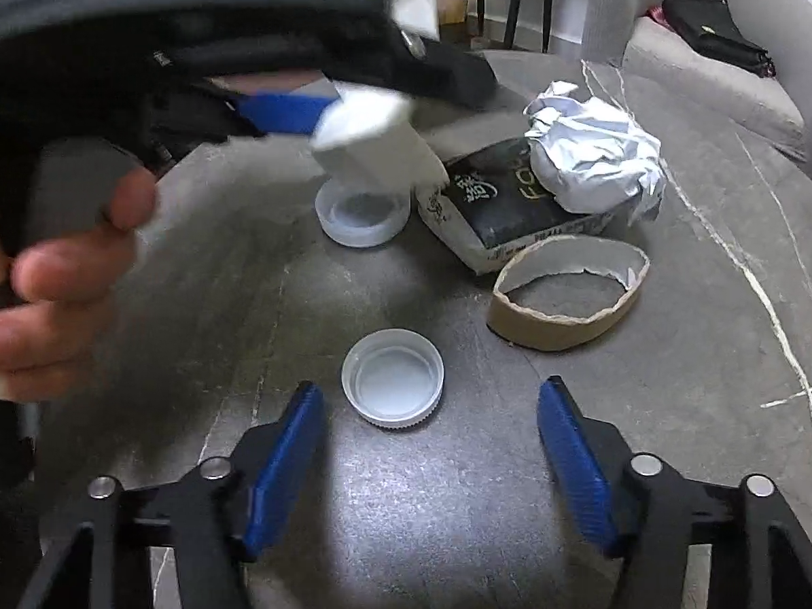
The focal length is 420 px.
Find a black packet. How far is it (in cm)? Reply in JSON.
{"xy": [520, 204], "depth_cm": 14.6}
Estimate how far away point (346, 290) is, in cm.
15.6
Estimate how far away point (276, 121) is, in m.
0.151
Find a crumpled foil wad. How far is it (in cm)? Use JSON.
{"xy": [594, 155], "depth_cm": 12.6}
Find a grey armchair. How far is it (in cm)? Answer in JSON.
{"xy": [705, 75], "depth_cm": 69.7}
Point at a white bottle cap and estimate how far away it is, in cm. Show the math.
Position in the image: (393, 376)
Opposite edges: (340, 379), (444, 379)
Apparent size = 444 − 340 = 104 px
True size ≈ 3.3 cm
Depth = focal length × true size ÷ apparent size = 420 × 3.3 ÷ 104 = 13.3 cm
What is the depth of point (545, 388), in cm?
11.6
